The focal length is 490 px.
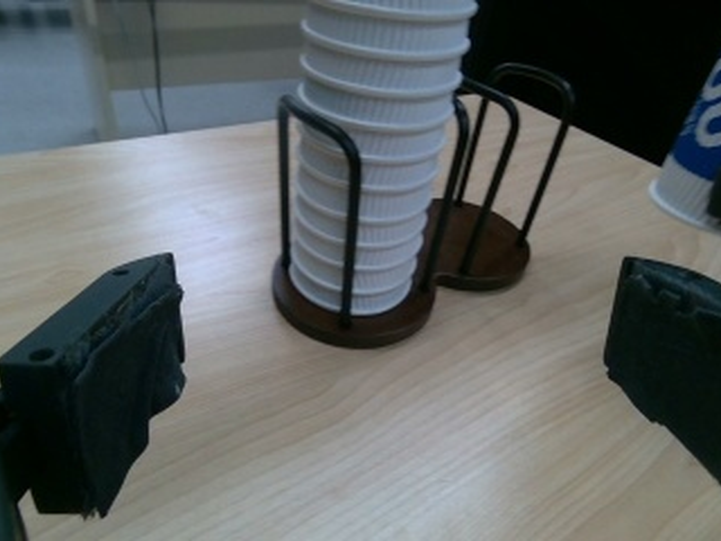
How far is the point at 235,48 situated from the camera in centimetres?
151.1

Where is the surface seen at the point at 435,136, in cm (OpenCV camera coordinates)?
(3.7, -6.6, 24.0)

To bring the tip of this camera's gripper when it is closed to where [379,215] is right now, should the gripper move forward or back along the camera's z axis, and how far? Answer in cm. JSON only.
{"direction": "forward", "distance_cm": 13.7}

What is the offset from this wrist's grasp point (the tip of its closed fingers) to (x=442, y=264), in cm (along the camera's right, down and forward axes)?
(5.1, -1.1, 22.9)

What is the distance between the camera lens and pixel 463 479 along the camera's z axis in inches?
9.09

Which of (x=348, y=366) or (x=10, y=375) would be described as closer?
(x=10, y=375)

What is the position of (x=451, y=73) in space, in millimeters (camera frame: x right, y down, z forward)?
(41, -90, 224)

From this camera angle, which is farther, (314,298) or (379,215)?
(314,298)

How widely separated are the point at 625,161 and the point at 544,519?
47.6 cm

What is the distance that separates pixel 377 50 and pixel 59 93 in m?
2.489

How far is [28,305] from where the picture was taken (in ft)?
0.918

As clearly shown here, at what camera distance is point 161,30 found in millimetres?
1365

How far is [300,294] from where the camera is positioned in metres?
0.301

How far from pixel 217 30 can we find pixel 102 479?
63.90 inches

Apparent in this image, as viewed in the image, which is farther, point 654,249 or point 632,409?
point 654,249

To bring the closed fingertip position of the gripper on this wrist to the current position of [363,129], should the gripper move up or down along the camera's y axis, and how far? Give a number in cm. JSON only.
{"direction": "up", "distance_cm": 7.1}

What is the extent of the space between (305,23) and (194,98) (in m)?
2.334

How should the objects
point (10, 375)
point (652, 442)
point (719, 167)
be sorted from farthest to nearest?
point (652, 442) → point (719, 167) → point (10, 375)

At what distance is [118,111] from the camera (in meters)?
1.461

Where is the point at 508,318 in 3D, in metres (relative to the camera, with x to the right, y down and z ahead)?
(0.097, 0.032, 0.324)

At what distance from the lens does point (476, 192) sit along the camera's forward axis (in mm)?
459

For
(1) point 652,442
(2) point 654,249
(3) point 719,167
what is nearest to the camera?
(3) point 719,167

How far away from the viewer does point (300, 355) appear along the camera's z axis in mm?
279

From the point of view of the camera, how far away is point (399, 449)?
239 mm

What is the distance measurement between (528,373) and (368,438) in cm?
10.8

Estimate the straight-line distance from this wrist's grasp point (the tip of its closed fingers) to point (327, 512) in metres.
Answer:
0.138

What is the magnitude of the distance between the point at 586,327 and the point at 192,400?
250 millimetres
